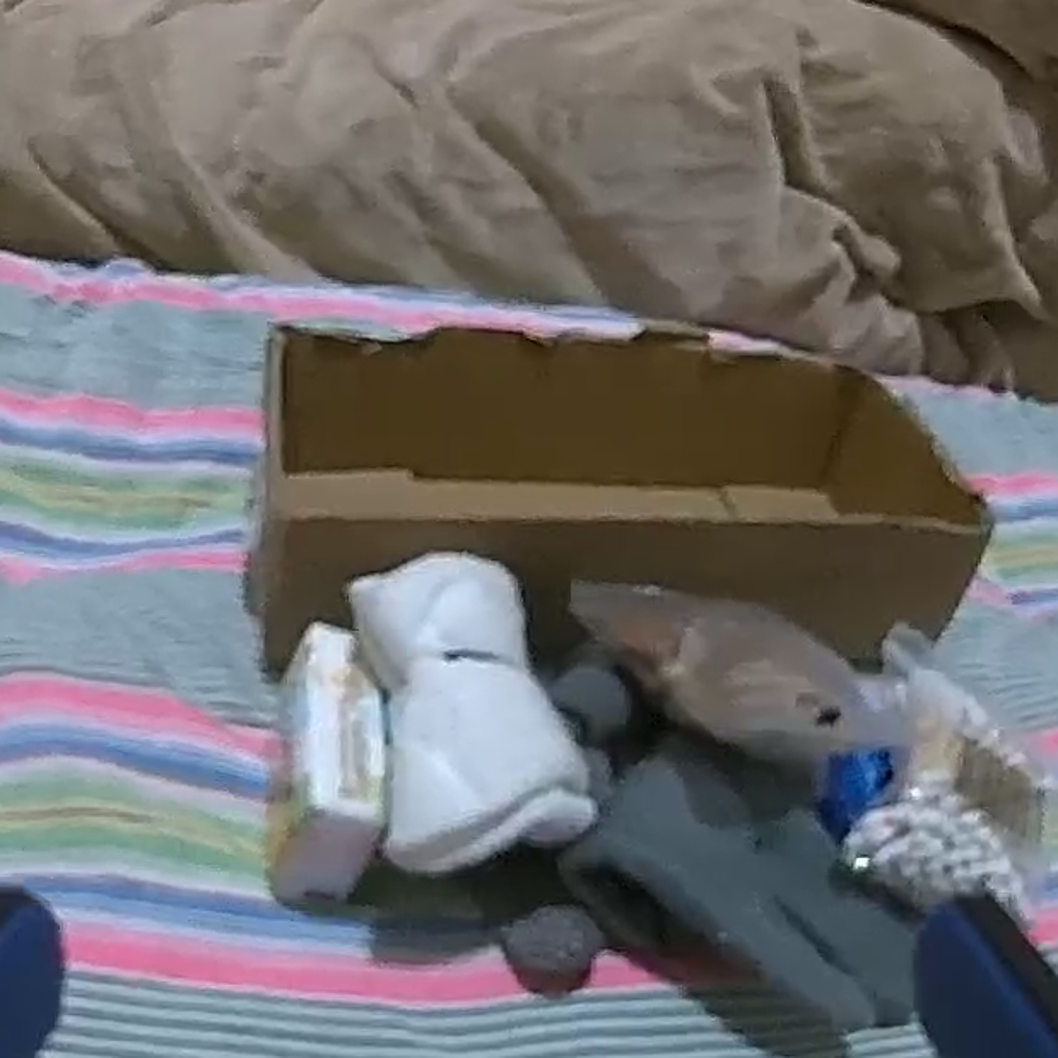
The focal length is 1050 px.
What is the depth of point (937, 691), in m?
0.311
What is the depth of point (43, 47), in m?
0.505
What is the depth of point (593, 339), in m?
0.411
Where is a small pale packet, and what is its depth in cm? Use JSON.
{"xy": [330, 764], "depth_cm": 25.9}
